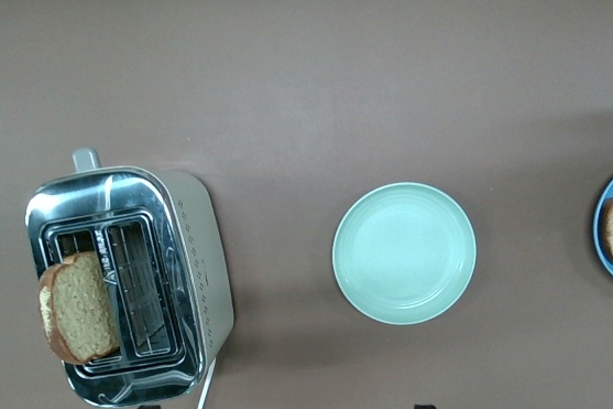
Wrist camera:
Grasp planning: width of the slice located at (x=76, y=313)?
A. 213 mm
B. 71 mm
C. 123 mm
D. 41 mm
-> B. 71 mm
